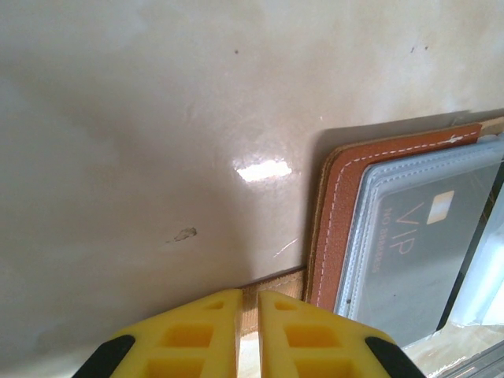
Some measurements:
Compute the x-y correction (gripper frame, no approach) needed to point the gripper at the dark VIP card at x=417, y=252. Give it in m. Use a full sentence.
To aim the arm at the dark VIP card at x=417, y=252, jog it 0.057 metres right and 0.008 metres up.
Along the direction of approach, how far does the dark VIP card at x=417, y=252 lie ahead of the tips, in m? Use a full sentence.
In the gripper's forward direction, the gap from the tips to the dark VIP card at x=417, y=252 measures 0.016 metres.
